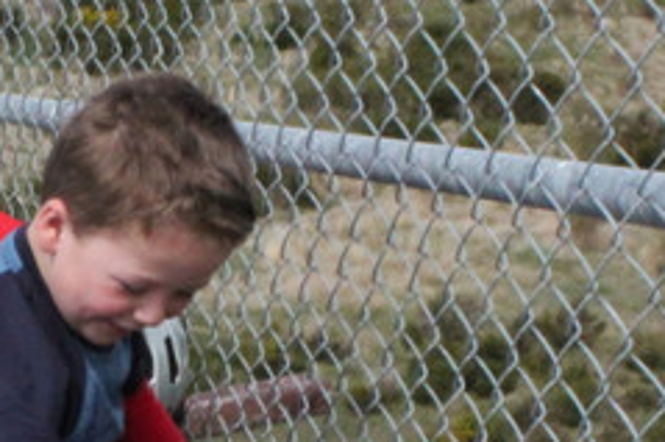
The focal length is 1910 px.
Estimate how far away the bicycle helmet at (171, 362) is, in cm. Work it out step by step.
Edge pixels: (166, 320), (178, 418)
Physical size ≈ 20.3 cm
Apparent size = √((178 − 166)² + (418 − 320)²) = 99 px
Depth = focal length × physical size ÷ apparent size = 1910 × 20.3 ÷ 99 = 391.6 cm
